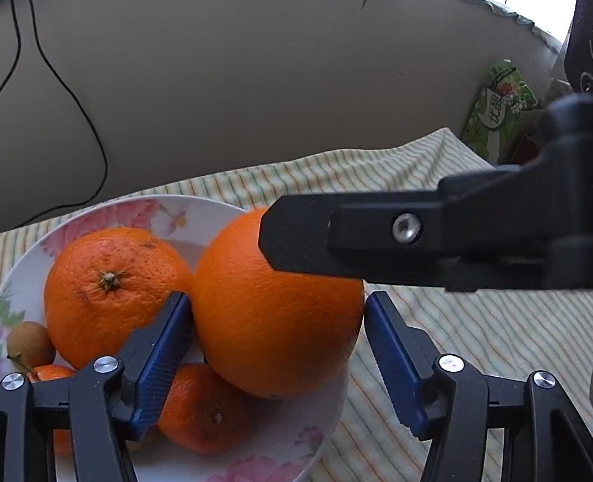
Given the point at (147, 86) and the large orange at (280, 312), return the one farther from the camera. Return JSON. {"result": "point at (147, 86)"}
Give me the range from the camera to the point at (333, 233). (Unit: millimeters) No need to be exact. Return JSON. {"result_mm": 69}
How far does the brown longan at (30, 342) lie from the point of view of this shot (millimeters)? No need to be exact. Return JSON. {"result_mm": 107}
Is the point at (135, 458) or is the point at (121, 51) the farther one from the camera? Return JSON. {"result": "point at (121, 51)"}
